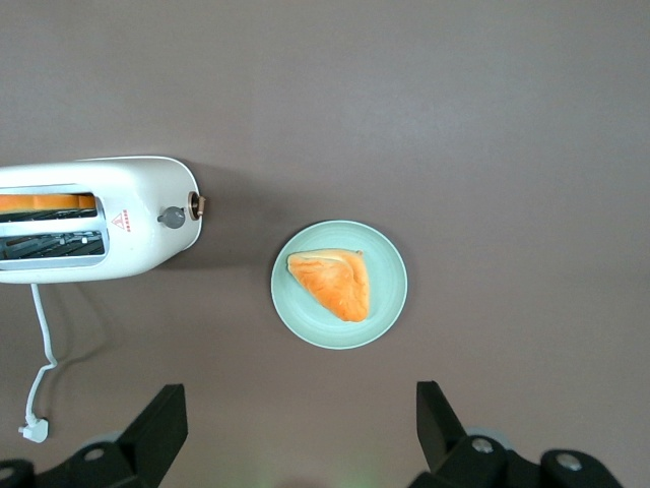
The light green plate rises 17 mm from the tabletop.
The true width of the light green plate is 200 mm.
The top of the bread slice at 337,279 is 46 mm above the tabletop.
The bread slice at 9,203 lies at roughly 347 mm from the camera.
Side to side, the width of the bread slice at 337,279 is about 96 mm.
